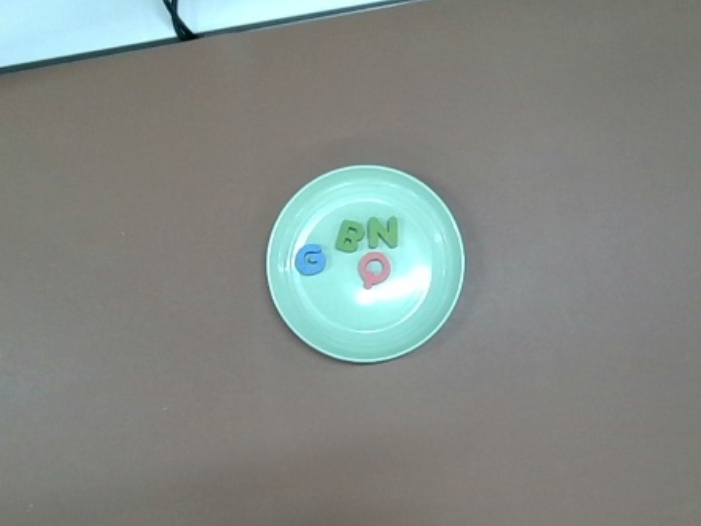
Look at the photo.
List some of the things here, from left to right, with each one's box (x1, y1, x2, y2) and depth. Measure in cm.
1. light green plate: [266, 165, 465, 362], 63.0 cm
2. blue letter: [295, 244, 326, 276], 63.1 cm
3. green letter: [336, 220, 365, 254], 63.1 cm
4. green letter: [367, 217, 399, 249], 62.9 cm

